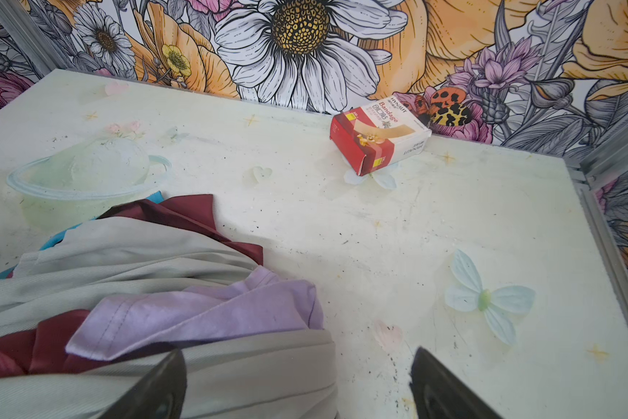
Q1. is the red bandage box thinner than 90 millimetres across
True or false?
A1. false

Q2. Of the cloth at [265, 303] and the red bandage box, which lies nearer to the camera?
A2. the cloth

